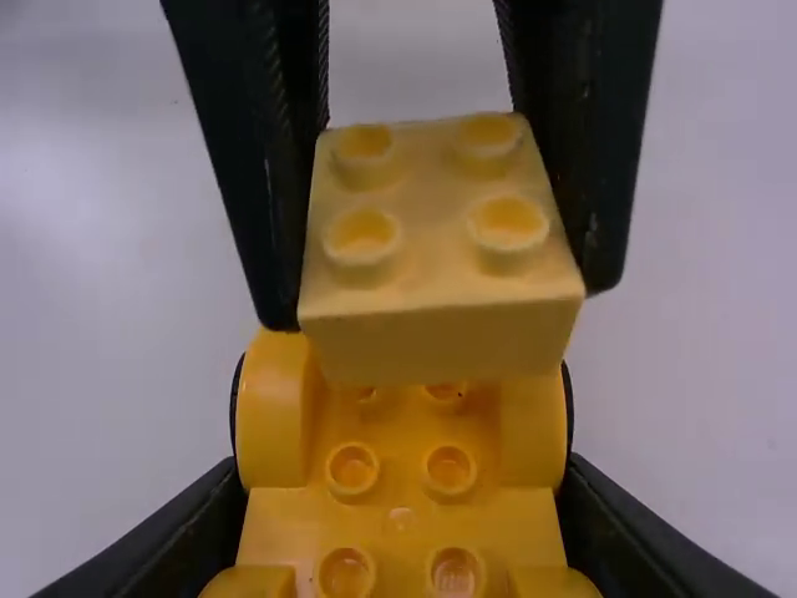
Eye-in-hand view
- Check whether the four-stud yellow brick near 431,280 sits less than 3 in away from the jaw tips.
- yes
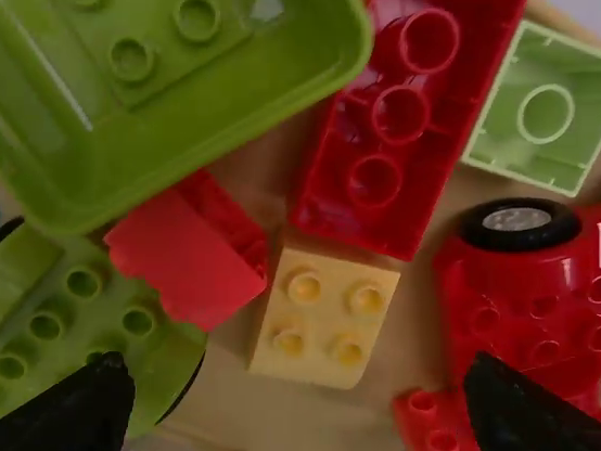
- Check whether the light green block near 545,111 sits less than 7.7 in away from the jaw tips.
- yes
